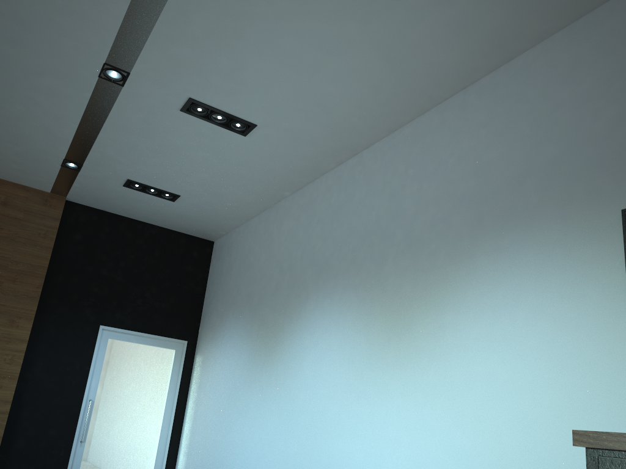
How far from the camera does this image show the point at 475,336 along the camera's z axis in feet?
11.2

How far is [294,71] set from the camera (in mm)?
4120

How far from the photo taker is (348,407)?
4347mm

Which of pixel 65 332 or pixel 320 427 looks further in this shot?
pixel 65 332

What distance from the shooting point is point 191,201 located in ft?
22.3

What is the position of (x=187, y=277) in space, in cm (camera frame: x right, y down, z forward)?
(-182, 26, 788)

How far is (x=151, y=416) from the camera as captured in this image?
7.24m

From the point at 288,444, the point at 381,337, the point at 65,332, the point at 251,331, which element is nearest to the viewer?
the point at 381,337

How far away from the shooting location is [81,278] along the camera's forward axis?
7.10m

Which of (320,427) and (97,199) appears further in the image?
(97,199)

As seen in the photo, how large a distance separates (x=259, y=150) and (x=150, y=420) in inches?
160

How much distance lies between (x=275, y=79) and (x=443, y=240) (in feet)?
5.92

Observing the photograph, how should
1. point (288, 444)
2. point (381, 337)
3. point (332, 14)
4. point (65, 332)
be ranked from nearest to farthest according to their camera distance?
point (332, 14)
point (381, 337)
point (288, 444)
point (65, 332)

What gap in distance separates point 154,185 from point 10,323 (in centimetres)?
238

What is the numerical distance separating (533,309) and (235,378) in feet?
13.3

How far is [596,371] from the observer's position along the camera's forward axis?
106 inches

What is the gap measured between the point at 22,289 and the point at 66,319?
642 mm

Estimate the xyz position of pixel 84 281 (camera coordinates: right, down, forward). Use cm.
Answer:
(-301, 29, 712)

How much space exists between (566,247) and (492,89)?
142 centimetres

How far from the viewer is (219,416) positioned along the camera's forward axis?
6436mm

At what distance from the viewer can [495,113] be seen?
148 inches

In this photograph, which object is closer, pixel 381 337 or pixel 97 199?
pixel 381 337

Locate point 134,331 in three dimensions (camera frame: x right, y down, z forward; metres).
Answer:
(-2.41, 0.98, 7.31)
